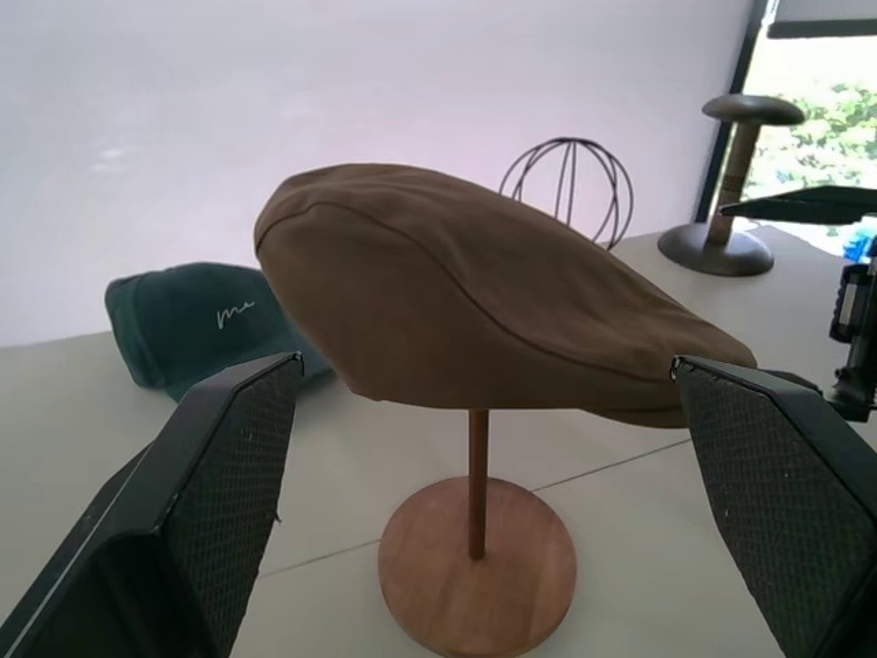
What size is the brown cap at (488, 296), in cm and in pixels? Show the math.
Physical size ≈ 16.5 cm
Opposite edges: (261, 262), (726, 333)
Size in the image = √((726 − 261)² + (333 − 262)²) = 470 px
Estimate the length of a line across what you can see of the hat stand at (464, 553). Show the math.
Physical size ≈ 13.7 cm
Opposite edges: (388, 605), (542, 502)
Size in the image = √((542 − 388)² + (605 − 502)²) = 185 px
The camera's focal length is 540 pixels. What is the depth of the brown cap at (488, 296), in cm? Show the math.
Distance = focal length × physical size / size in the image = 540 × 16.5 / 470 = 19.0 cm
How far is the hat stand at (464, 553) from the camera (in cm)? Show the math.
Distance = focal length × physical size / size in the image = 540 × 13.7 / 185 = 40.0 cm
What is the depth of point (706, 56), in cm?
87.8
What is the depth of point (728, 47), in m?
0.884
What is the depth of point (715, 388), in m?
0.091
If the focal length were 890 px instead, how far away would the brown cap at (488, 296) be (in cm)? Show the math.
Distance = focal length × physical size / size in the image = 890 × 16.5 / 470 = 31.2 cm
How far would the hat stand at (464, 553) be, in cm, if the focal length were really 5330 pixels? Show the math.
Distance = focal length × physical size / size in the image = 5330 × 13.7 / 185 = 394.7 cm
